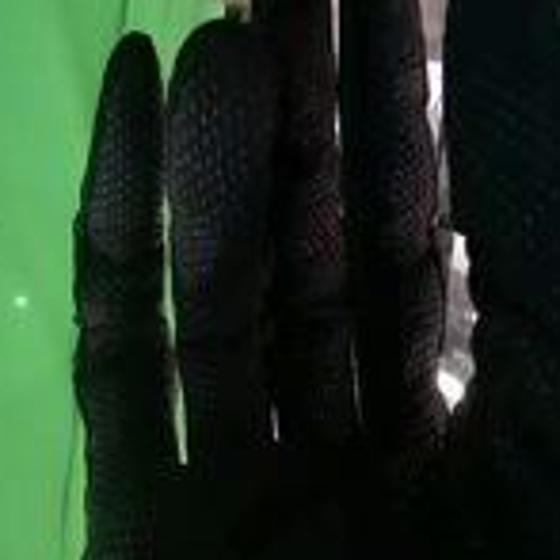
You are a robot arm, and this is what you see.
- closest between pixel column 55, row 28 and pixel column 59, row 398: pixel column 55, row 28
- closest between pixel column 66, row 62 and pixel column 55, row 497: pixel column 66, row 62
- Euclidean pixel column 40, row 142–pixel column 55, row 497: 22.9 in
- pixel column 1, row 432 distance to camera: 43.6 in
